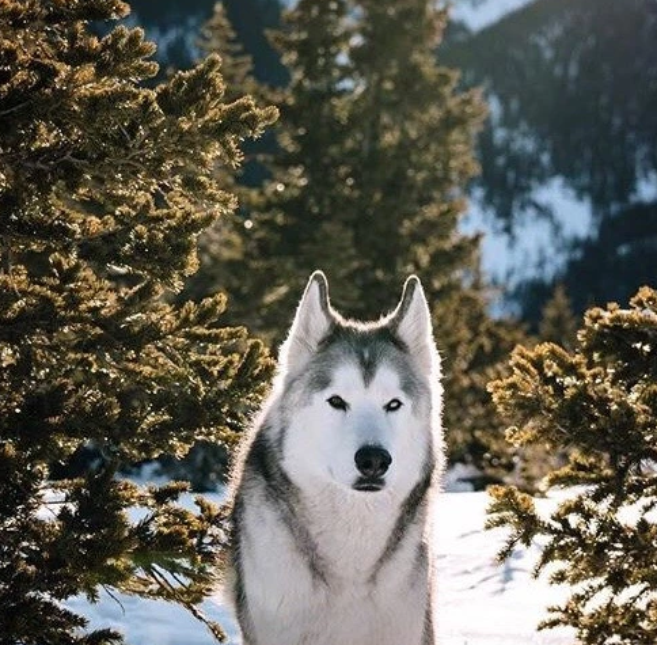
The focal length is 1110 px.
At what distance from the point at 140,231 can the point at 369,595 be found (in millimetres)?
2968

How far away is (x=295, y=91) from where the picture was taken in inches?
1134

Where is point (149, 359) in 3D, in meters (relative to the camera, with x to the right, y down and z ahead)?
(-1.19, 0.24, 7.45)

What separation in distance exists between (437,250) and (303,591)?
73.3 feet

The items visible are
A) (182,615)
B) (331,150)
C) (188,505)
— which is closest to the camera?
(182,615)

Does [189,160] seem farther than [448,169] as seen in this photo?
No

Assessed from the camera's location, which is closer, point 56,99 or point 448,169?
point 56,99

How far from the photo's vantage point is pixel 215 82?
712 cm

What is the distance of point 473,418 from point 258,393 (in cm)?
2023

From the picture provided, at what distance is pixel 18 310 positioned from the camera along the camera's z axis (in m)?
7.14

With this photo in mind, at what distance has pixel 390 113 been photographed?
96.7 feet

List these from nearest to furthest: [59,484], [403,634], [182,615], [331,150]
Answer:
[403,634] < [59,484] < [182,615] < [331,150]

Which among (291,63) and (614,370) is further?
(291,63)

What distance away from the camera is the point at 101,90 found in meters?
6.94

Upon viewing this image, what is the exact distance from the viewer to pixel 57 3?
7.23 meters

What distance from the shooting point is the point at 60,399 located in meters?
7.00

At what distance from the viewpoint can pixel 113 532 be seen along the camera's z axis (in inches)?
253

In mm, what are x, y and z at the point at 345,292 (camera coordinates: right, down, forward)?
(390, -688, 25551)

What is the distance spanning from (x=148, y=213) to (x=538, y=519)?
322 centimetres

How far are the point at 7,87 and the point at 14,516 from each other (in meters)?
2.64

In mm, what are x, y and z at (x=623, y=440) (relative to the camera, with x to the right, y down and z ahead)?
(1859, 743, 7028)

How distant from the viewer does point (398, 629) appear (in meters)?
6.04

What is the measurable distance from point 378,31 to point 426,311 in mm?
24261
